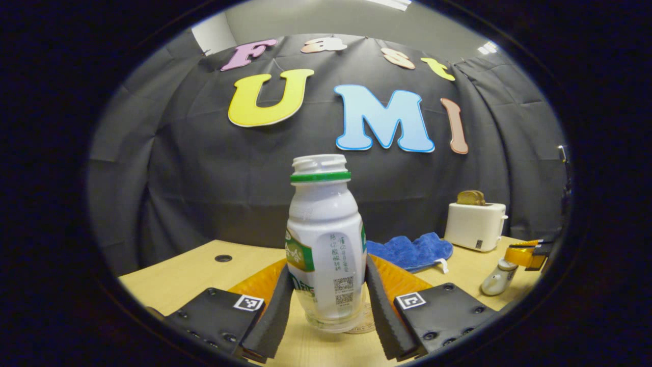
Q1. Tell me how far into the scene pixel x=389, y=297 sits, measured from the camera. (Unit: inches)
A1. 2.6 in.

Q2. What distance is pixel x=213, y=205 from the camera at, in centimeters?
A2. 51.2 cm.

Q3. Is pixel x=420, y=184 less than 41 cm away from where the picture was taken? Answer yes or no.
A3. No.

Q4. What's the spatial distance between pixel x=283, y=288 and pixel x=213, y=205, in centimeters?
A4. 59.0 cm.

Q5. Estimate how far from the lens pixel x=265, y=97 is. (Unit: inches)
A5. 20.4 in.

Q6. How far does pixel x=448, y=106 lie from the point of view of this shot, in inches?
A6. 21.1 in.

